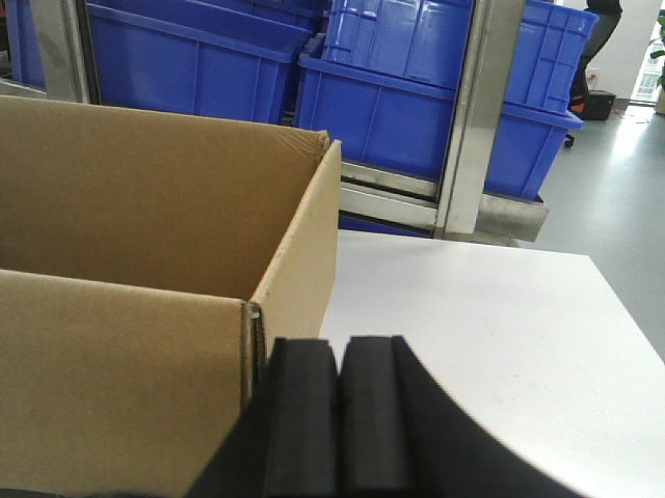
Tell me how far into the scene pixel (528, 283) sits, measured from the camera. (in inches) I'd say 29.4 inches.
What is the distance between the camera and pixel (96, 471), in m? Around 0.252 meters.
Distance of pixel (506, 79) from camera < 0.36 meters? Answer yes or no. No.
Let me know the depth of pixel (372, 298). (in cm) 68.7 centimeters from the camera.
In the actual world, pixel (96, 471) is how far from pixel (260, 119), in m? 0.707 meters
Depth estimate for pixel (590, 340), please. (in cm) Around 63.9 centimeters.
